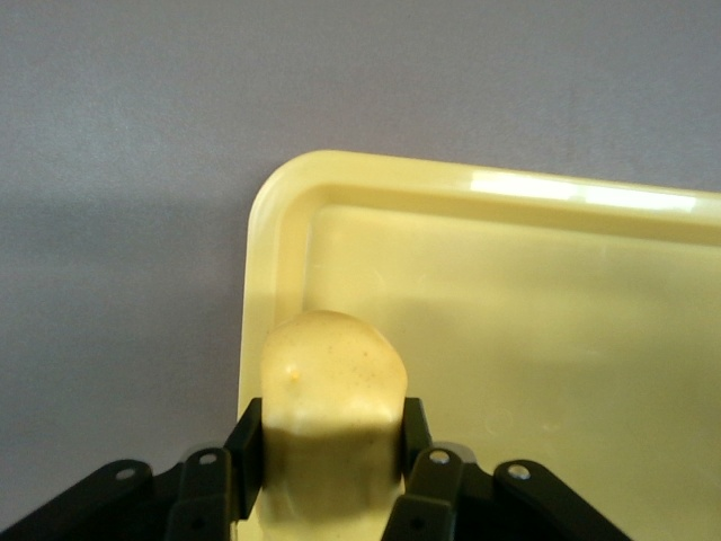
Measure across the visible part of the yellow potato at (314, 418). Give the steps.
Physical span: about 4.4 cm
Edges: (261, 418), (402, 418)
Apparent span = 402 - 261 = 141 px
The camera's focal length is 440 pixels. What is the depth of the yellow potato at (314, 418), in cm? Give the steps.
Distance = focal length * physical span / apparent span = 440 * 4.4 / 141 = 13.7 cm
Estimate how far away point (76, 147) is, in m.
0.224
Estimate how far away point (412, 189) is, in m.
0.211
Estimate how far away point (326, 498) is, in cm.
12.9
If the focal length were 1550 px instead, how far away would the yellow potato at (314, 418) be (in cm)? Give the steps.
Distance = focal length * physical span / apparent span = 1550 * 4.4 / 141 = 48.4 cm
